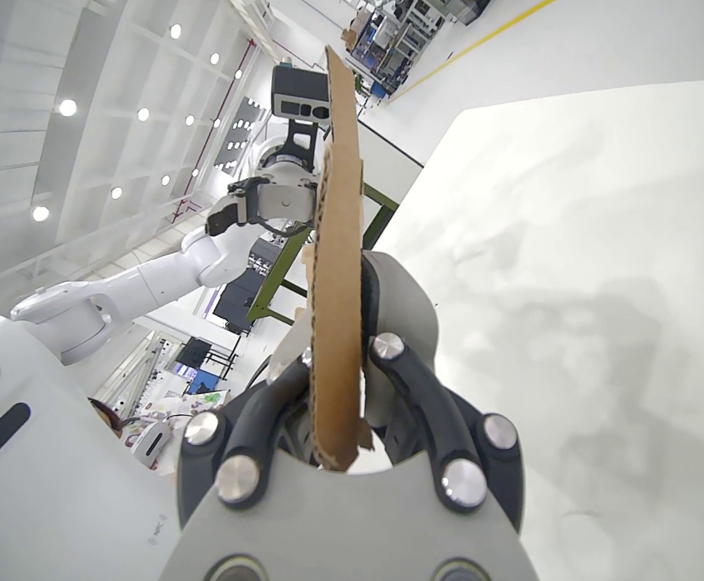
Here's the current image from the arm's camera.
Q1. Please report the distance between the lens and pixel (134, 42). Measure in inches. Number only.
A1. 153.3

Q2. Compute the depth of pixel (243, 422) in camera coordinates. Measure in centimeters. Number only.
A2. 7.0

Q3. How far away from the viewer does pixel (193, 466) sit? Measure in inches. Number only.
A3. 2.6

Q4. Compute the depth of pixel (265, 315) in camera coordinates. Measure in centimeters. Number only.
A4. 123.0

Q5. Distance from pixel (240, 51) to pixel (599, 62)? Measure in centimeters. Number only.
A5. 697.2

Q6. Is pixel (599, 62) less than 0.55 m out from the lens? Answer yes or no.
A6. no

